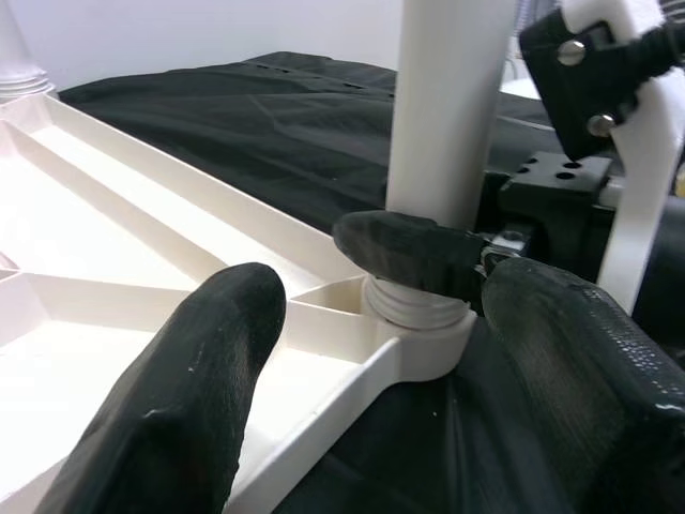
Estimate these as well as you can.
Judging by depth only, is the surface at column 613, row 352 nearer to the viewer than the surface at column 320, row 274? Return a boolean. true
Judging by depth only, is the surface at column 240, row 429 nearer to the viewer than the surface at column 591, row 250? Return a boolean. true
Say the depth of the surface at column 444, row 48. The depth is 12.6 centimeters.
